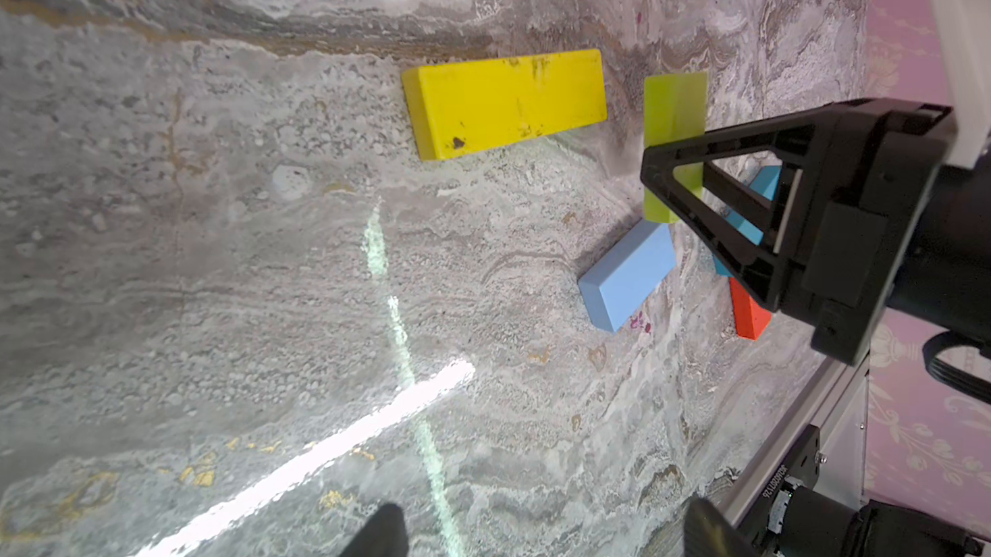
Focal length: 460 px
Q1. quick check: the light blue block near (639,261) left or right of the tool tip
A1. The light blue block near (639,261)? right.

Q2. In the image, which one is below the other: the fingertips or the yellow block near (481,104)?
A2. In the image, the fingertips are below the yellow block near (481,104).

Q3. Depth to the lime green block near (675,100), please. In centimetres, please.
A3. Approximately 19.0 cm.

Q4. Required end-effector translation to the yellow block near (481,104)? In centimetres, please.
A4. Estimate: 2.3 cm to the left, 6.2 cm up and 10.8 cm forward.

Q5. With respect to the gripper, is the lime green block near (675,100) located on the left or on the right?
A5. For the lime green block near (675,100), it's right.

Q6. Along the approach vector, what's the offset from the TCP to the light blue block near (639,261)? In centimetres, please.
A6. It's 14.8 cm.

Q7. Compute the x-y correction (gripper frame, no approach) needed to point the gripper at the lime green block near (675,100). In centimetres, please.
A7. The in-plane displacement from the gripper axis to the lime green block near (675,100) amounts to 5.4 cm to the right and 6.0 cm up.

